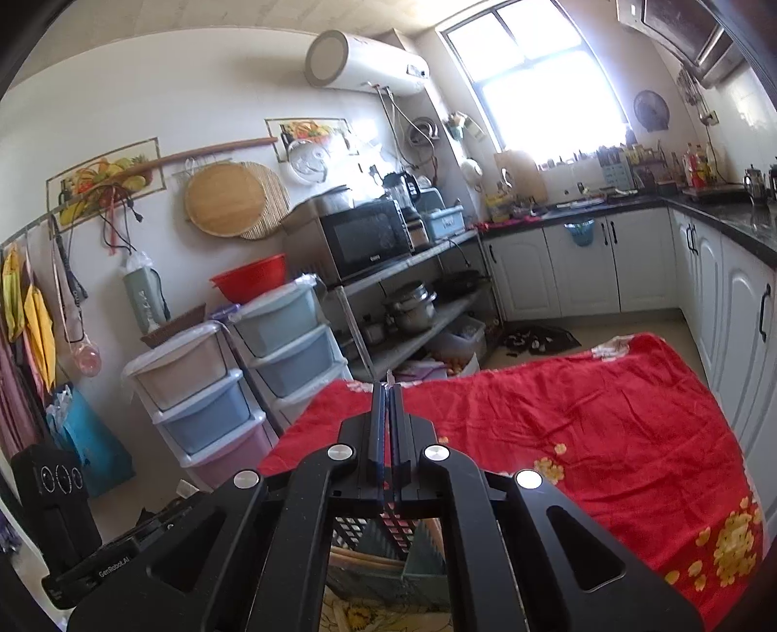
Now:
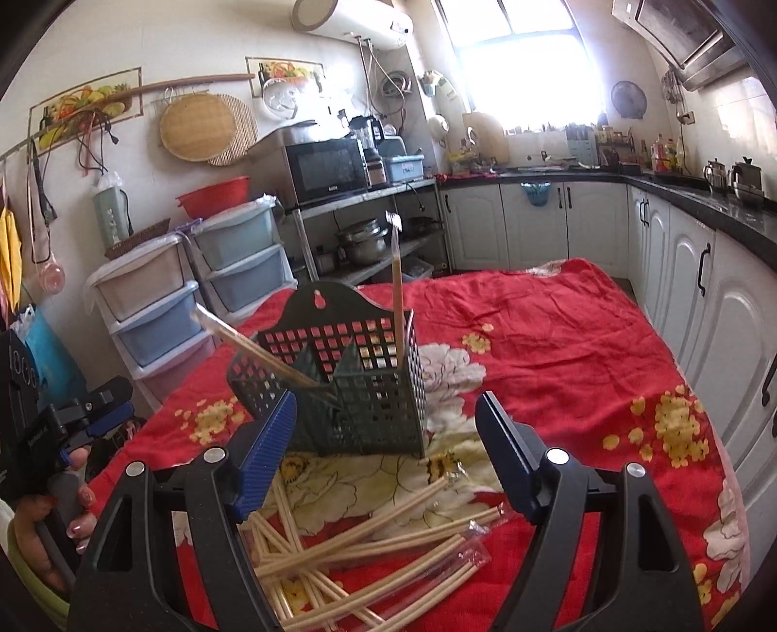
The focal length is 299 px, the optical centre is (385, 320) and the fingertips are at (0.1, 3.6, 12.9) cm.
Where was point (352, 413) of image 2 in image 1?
[421, 589]
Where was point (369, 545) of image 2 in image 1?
out of view
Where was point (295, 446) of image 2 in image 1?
[360, 596]
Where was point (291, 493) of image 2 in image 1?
out of view
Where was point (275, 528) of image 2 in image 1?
out of view
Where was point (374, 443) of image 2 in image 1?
[443, 603]
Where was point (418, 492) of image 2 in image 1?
out of view
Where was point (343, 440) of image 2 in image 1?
[409, 599]
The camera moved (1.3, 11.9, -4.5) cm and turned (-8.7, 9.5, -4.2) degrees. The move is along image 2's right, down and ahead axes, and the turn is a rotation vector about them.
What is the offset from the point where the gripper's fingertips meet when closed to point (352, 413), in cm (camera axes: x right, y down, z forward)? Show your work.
In image 1: (421, 589)
Lens distortion: too large to triangulate
Estimated depth ~ 24.9 cm
Right of the camera ~ -2.9 cm
Down from the camera ~ 8.1 cm
Offset = (right, down, depth) - fingertips = (-2.9, 8.1, 24.9) - (0.1, 3.6, 12.9) = (-3.0, 4.5, 12.0) cm
Between the fingers? no
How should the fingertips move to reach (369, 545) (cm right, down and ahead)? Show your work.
In image 1: out of view, so can't triangulate
Estimated depth ~ 17.9 cm
Right of the camera ~ -1.2 cm
Down from the camera ~ 17.1 cm
Offset = (right, down, depth) - fingertips = (-1.2, 17.1, 17.9) - (0.1, 3.6, 12.9) = (-1.3, 13.5, 5.0) cm
Between the fingers? no
